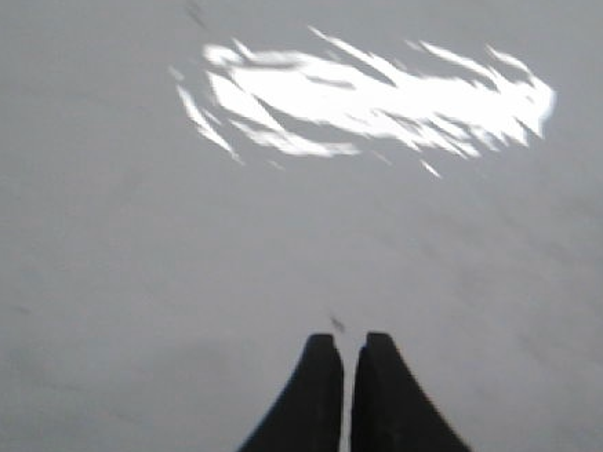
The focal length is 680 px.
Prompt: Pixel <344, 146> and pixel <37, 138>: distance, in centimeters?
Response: 8.4 centimeters.

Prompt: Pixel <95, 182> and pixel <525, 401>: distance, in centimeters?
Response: 13.3 centimeters.

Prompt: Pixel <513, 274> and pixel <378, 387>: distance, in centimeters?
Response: 12.1 centimeters.

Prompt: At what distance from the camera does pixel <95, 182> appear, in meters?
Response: 0.187 meters.

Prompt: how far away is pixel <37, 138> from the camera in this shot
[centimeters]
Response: 18.7 centimeters.

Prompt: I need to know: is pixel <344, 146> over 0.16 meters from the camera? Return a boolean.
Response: True

